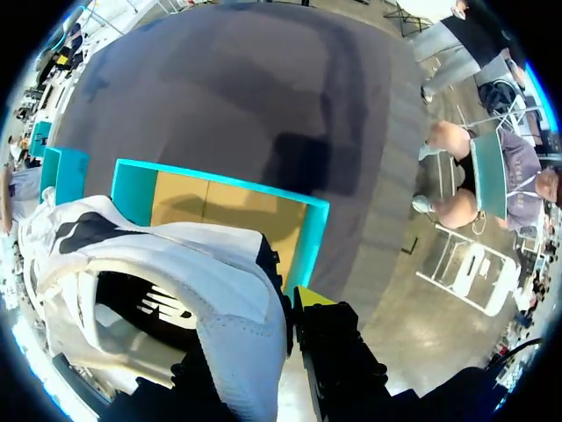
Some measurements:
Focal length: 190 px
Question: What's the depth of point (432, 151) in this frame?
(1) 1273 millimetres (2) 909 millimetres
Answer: 2

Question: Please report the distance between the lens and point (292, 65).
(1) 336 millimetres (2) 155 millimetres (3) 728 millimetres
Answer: 1

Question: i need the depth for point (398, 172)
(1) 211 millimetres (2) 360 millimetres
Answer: 2

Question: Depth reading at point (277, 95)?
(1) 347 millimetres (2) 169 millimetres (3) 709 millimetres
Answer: 1

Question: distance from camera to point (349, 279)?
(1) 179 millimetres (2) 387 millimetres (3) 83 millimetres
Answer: 2

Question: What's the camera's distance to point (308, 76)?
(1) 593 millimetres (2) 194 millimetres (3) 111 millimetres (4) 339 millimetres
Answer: 4

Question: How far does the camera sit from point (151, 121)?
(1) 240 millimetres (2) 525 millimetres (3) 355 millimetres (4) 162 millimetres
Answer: 3

